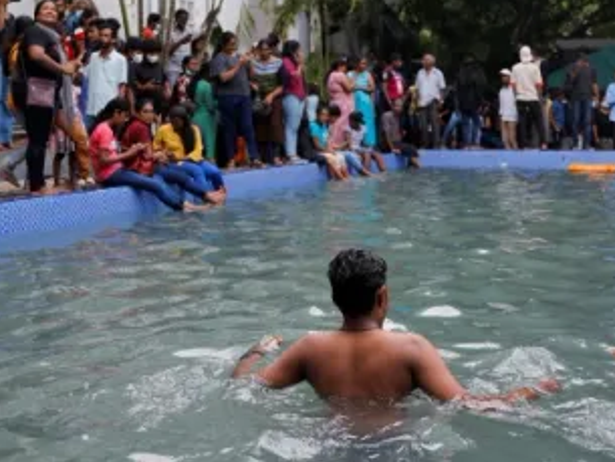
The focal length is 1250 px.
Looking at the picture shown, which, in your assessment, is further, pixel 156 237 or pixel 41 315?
pixel 156 237

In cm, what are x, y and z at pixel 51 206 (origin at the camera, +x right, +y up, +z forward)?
(-224, 22, 1119)

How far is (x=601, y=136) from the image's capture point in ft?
84.8

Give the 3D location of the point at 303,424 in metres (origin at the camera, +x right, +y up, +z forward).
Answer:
(-0.01, -0.67, 4.38)

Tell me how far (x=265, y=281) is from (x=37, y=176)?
4626mm

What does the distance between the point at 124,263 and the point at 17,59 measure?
3.88 m

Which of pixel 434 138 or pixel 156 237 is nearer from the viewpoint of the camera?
pixel 156 237

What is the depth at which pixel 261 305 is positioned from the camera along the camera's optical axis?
23.2ft

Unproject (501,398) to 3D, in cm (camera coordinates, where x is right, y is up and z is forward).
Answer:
(70, -61, 451)

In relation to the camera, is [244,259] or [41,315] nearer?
[41,315]

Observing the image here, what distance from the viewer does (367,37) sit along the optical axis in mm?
27160

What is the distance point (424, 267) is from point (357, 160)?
10.5 meters

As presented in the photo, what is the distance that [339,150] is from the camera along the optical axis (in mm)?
19061

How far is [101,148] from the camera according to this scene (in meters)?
12.6

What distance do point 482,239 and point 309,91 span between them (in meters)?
12.4

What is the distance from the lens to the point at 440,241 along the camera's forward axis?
1001 centimetres

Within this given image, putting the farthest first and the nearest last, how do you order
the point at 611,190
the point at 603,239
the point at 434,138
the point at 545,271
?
the point at 434,138 → the point at 611,190 → the point at 603,239 → the point at 545,271

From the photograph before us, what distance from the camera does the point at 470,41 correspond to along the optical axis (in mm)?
26064

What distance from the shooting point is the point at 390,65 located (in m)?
23.1

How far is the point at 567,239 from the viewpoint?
32.6 feet

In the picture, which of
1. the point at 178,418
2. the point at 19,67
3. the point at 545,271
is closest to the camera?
the point at 178,418

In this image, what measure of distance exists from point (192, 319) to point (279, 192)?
900 cm

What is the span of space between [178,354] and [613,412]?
6.99 feet
